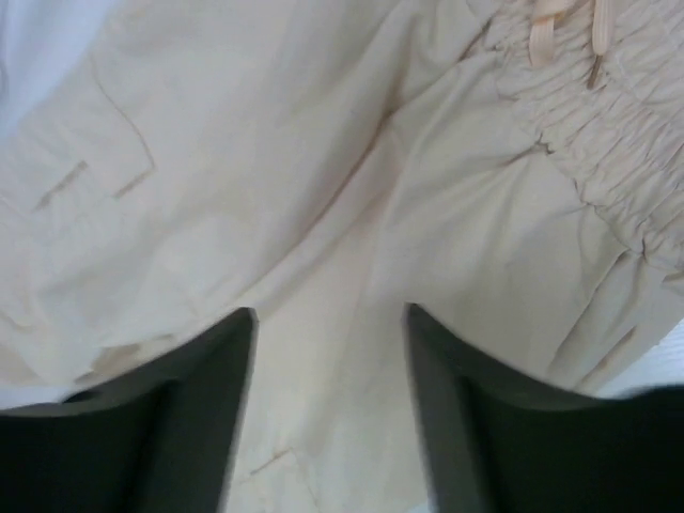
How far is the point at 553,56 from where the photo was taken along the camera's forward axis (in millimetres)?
201

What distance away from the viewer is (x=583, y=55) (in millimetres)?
195

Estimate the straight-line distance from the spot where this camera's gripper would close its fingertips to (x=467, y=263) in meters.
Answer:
0.121

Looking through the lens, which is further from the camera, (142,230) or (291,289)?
(142,230)

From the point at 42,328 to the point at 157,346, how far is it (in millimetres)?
212

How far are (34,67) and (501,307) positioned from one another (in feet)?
1.484

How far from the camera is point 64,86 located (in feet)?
1.222

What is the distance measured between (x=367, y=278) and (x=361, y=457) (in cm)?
13.7

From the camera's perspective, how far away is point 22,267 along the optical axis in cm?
47.4

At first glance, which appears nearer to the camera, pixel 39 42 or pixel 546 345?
pixel 546 345

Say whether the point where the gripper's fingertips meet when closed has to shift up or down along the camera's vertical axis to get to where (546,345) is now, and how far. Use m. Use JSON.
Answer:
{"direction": "down", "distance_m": 0.028}

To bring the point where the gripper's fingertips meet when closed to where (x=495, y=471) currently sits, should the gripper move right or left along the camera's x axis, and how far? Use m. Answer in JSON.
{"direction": "right", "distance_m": 0.027}

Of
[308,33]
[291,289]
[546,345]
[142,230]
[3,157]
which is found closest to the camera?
[546,345]

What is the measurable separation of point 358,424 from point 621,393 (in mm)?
166

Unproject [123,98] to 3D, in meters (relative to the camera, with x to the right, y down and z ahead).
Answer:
(-0.180, -0.131, 0.342)

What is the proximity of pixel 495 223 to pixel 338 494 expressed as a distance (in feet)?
0.782

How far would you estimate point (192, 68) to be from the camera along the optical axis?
302mm

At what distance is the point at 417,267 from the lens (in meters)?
0.256

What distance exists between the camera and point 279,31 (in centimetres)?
26.5

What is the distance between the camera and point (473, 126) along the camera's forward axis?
0.224 metres

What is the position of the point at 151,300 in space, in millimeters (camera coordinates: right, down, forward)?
(-162, 35, 353)

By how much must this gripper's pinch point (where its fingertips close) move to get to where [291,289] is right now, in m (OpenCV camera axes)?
(-0.033, 0.002, 0.154)

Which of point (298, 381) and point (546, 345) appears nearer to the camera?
point (546, 345)

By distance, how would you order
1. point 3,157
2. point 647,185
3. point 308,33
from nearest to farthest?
point 647,185 < point 308,33 < point 3,157

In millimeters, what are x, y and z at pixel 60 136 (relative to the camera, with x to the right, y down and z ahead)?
(-266, -116, 392)

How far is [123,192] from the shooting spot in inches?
14.35

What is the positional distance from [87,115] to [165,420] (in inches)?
15.13
